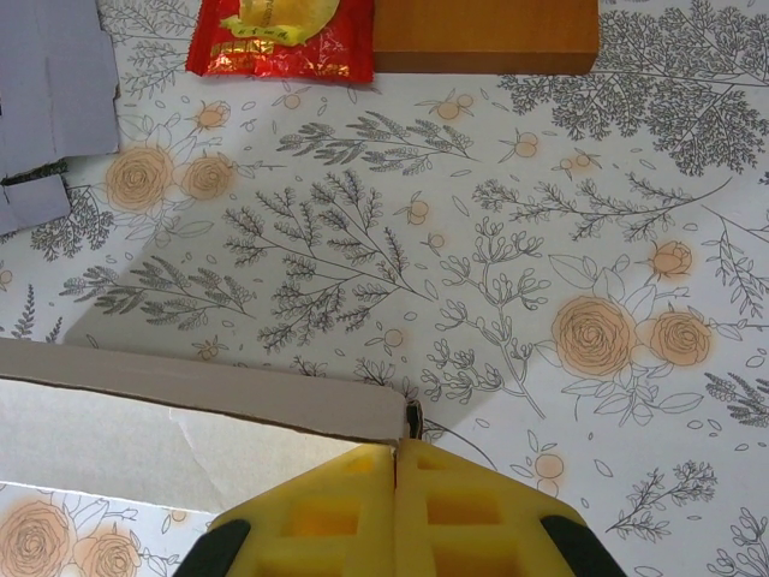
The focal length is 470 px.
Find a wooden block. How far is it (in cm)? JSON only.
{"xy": [454, 36], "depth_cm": 25.1}
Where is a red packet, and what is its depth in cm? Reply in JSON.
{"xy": [338, 54], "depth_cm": 25.8}
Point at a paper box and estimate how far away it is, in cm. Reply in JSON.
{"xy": [57, 57], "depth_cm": 27.6}
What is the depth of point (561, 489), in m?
0.214
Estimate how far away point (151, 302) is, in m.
0.250
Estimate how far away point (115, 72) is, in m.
0.283
